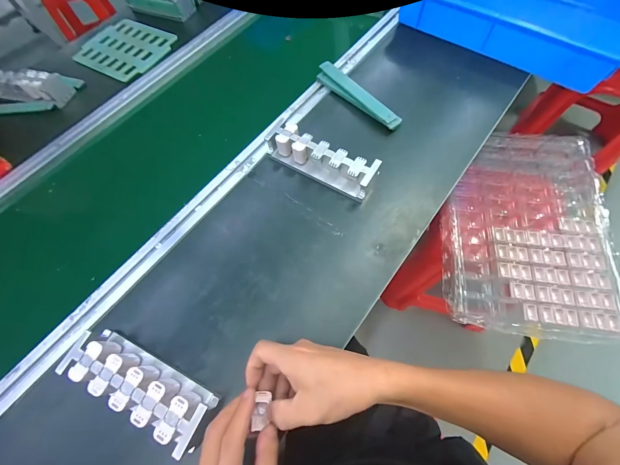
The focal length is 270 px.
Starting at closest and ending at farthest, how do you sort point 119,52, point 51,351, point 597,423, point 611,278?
point 597,423 < point 51,351 < point 611,278 < point 119,52

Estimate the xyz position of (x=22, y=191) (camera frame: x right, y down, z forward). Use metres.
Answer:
(-0.558, -0.079, 0.522)

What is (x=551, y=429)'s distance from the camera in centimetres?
23.6

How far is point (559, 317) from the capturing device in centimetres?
55.9

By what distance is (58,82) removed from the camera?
0.575 meters

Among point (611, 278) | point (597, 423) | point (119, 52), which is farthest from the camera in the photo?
point (119, 52)

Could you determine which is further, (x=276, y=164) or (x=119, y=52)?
(x=119, y=52)

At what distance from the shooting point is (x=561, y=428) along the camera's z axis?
0.233 meters

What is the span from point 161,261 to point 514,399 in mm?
463

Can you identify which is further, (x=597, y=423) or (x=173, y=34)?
(x=173, y=34)

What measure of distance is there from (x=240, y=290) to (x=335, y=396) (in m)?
0.201

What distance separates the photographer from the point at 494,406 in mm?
252

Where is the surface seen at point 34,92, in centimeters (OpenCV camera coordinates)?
(-59.1, -30.1, 57.7)

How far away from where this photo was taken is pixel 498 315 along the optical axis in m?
0.566

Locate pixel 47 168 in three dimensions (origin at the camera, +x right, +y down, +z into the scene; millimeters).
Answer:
(-517, -125, 528)

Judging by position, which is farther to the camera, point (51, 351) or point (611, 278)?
point (611, 278)

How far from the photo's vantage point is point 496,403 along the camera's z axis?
0.252 metres

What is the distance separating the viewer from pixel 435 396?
0.256 metres

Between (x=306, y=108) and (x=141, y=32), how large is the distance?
526 millimetres

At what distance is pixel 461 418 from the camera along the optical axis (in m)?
0.253

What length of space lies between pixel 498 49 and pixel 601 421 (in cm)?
61.3

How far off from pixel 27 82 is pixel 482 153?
1080mm

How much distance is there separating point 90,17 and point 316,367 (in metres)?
2.616
